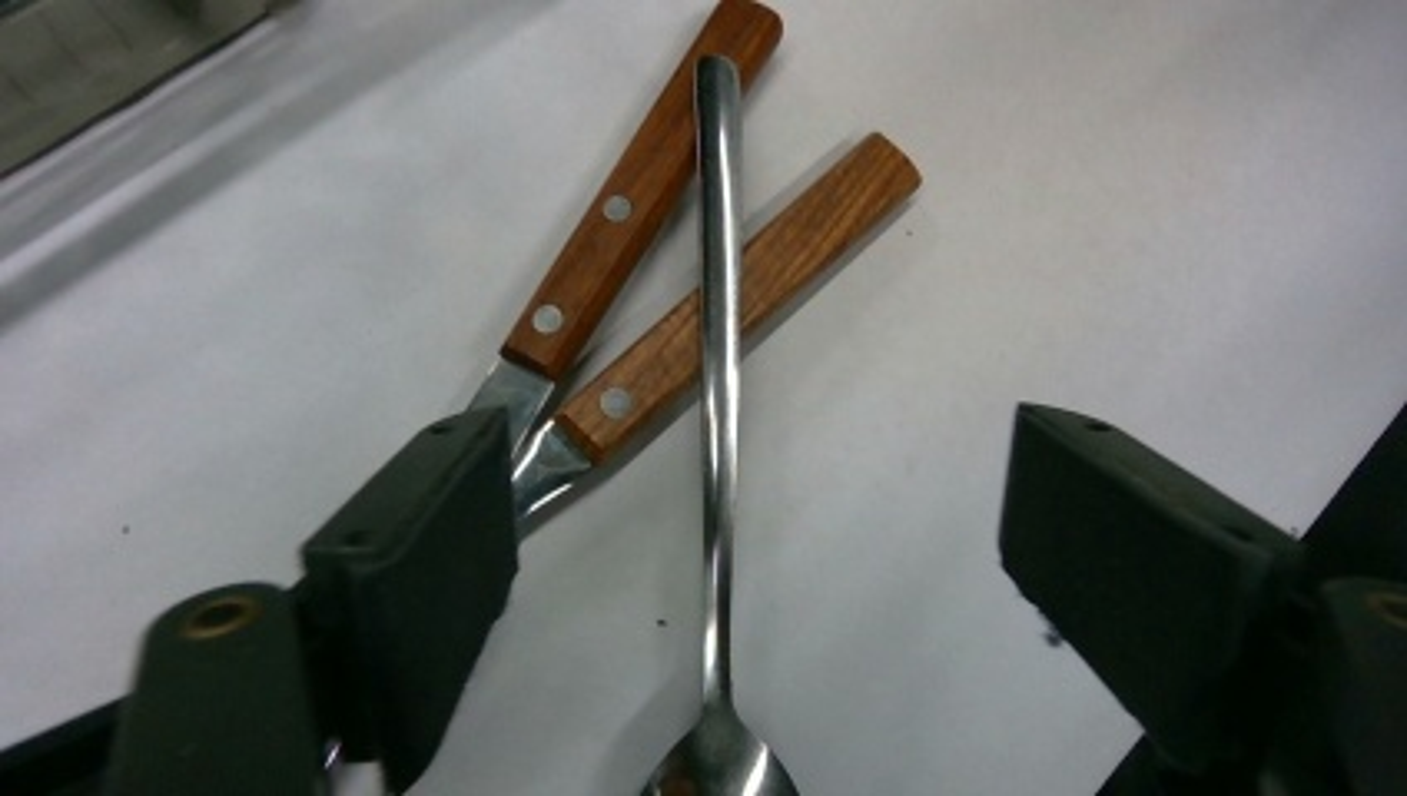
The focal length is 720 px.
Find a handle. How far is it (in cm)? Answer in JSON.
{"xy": [618, 227], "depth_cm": 14.5}
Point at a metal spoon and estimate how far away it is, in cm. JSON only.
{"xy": [721, 764], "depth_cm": 13.2}
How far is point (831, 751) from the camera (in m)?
0.146
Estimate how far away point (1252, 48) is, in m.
0.196
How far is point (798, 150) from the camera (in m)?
0.168
